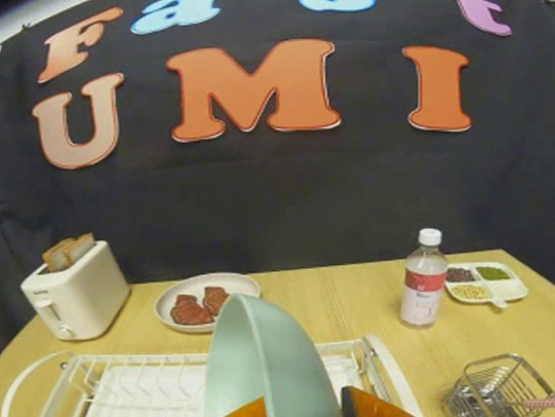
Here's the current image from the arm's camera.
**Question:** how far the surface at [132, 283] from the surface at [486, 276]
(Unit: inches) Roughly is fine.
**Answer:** 32 inches

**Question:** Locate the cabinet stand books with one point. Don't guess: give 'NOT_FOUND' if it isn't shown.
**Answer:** NOT_FOUND

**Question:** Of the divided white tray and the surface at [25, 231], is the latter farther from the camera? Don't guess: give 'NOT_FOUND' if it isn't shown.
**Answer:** yes

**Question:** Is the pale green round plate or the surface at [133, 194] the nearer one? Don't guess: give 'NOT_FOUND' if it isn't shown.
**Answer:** the pale green round plate

